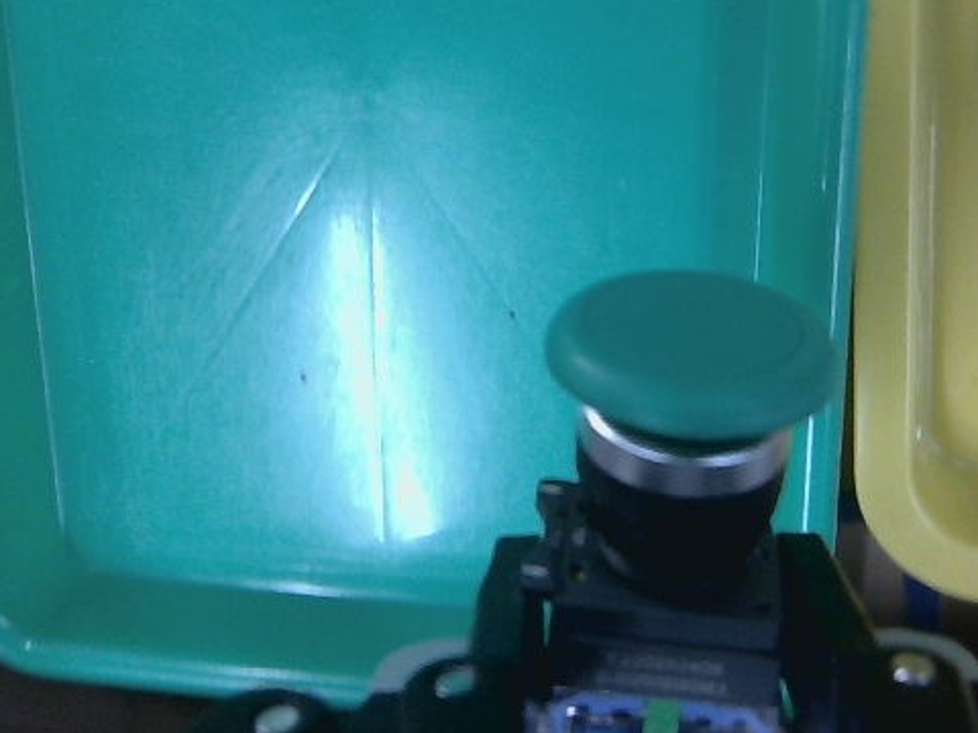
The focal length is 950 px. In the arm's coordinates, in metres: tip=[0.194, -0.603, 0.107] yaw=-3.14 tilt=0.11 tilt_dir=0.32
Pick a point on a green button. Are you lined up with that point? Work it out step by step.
Green button: at (691, 355)
Going straight down, the gripper lands at: (656, 591)
Gap right in the picture ~ 0.006 m
Gap up in the picture ~ 0.047 m
Picture right, in the arm's axes = (cos(yaw), sin(yaw)) = (cos(-3.14), sin(-3.14)) = (-1.000, -0.002)
Picture up, in the arm's axes = (-sin(yaw), cos(yaw)) = (0.002, -1.000)
Move = gap right * picture right + gap up * picture up = 0.006 * (-1.000, -0.002) + 0.047 * (0.002, -1.000) = (-0.006, -0.047) m
Target = tip + move = (0.194, -0.603) + (-0.006, -0.047) = (0.188, -0.650) m
Length of the move = sqrt((-0.006)**2 + (-0.047)**2) = 0.047 m
Lined up (within 0.02 m)? 0.047 >= 0.02, so no
